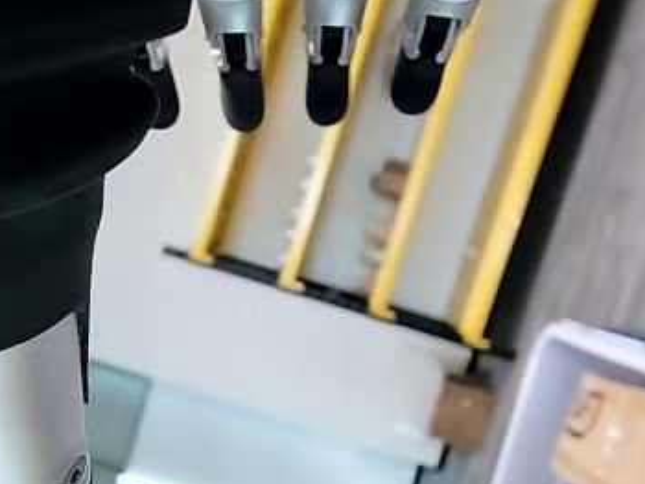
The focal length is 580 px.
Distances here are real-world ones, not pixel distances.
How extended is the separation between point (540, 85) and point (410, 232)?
55.8 centimetres

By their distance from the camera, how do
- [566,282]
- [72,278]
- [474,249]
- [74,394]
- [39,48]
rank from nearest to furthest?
[39,48], [72,278], [74,394], [566,282], [474,249]

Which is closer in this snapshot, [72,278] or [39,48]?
[39,48]

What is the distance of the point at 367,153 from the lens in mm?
1795

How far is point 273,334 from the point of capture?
179.4cm

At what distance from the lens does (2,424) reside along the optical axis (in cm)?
11.1

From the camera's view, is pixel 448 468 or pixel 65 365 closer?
pixel 65 365

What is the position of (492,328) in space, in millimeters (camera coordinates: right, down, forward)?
(508, 257, 1758)

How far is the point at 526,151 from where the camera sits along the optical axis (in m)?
1.59

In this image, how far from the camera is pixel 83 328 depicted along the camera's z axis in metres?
0.11

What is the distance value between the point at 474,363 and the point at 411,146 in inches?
26.98

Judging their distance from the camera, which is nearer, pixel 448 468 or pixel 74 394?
pixel 74 394

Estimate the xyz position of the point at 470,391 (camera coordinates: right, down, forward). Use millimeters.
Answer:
(410, 412, 1634)

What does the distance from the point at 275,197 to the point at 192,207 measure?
262 mm

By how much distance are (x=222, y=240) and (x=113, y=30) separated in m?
1.81

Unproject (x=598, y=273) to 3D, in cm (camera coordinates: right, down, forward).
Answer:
(60.3, 6.8, 129.6)

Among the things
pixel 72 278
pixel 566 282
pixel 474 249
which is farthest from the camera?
pixel 474 249

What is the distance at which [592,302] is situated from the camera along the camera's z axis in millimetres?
1285

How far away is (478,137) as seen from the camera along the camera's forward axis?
1.78m

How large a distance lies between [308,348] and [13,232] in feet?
5.69

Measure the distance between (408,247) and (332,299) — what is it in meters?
0.30

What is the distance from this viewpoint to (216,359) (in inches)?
71.66

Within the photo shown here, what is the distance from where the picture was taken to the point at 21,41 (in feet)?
0.21
